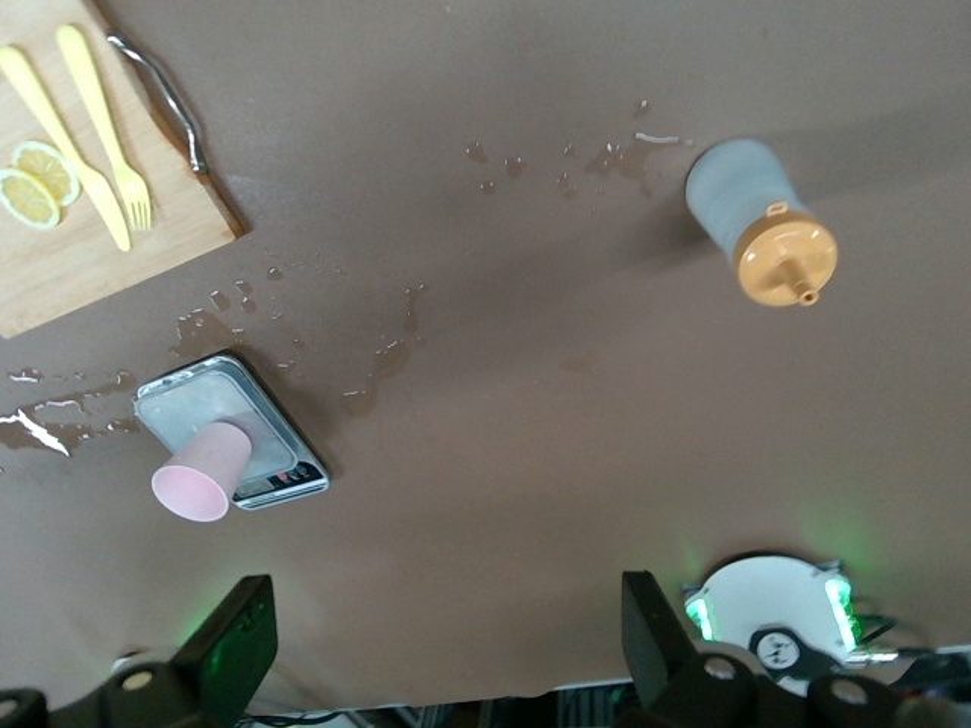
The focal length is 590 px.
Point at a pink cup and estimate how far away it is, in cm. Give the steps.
Pixel: (197, 481)
Edge pixels: (183, 447), (230, 497)
Apparent size = sqrt((230 - 183)**2 + (497 - 447)**2) = 69 px
Physical size ~ 6.9 cm
Distance = focal length * physical size / apparent size = 590 * 6.9 / 69 = 59.0 cm
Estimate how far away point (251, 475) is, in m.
0.684
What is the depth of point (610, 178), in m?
0.479
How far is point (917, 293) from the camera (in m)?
0.500
